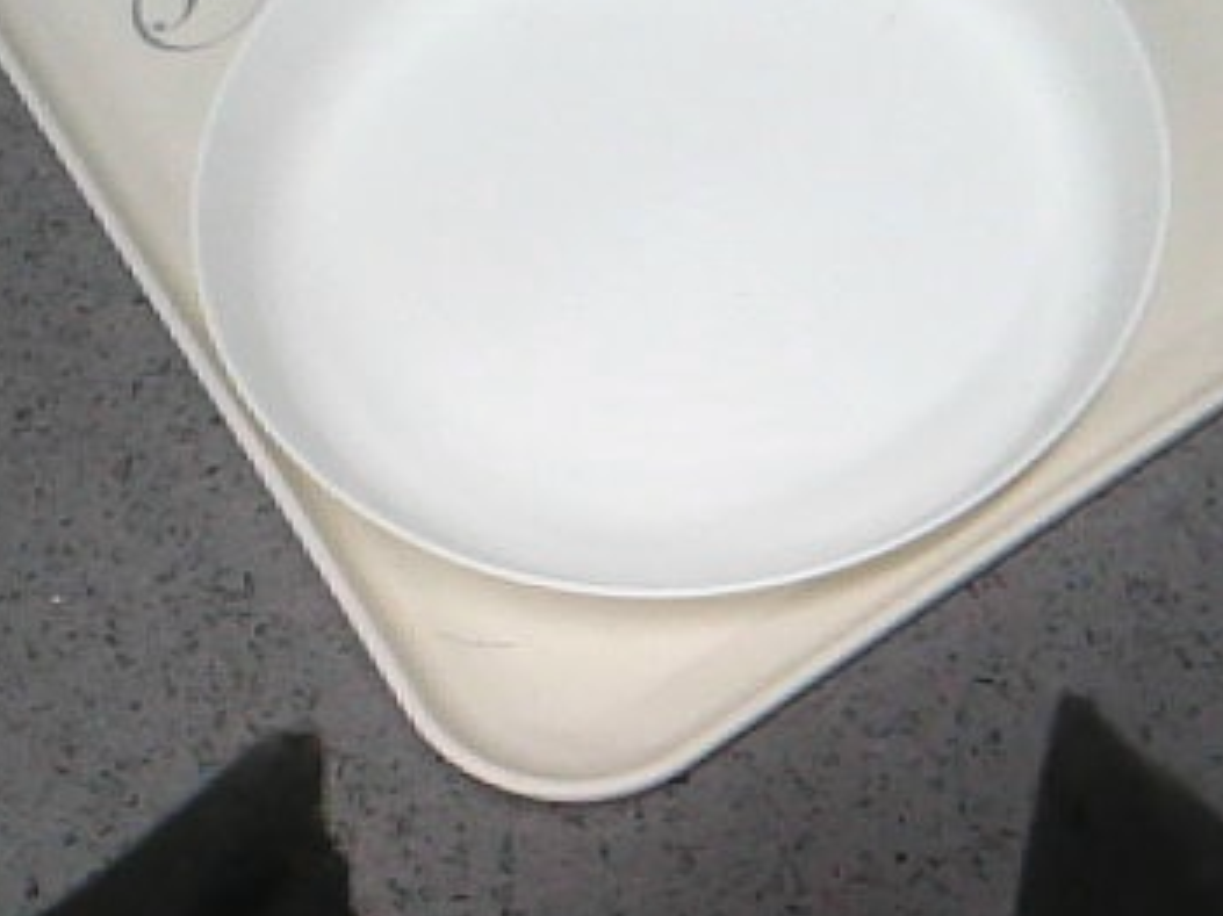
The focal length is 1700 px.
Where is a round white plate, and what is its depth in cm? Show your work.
Location: (681, 186)
Edge pixels: (200, 200), (1165, 200)
Size in the image = 1165 − 200 = 965 px
Physical size ≈ 18.0 cm
Depth = focal length × physical size ÷ size in the image = 1700 × 18.0 ÷ 965 = 31.7 cm
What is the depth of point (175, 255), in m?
0.339
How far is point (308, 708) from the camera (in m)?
0.295
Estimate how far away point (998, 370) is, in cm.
31.2
